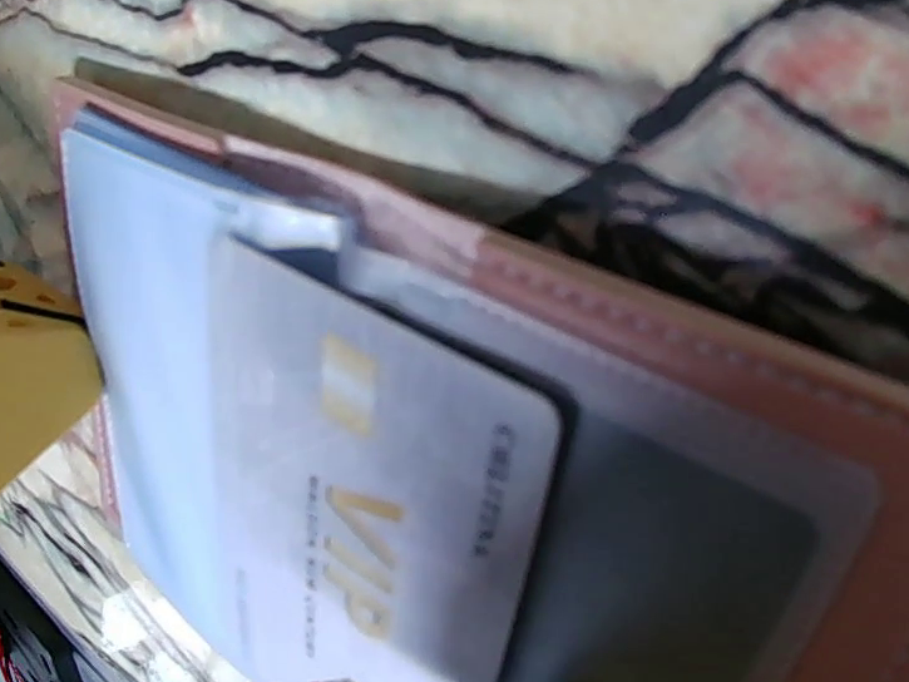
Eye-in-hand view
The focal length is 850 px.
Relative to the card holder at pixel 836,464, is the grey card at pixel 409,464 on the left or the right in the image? left
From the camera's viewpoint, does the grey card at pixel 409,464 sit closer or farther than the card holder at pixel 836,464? farther
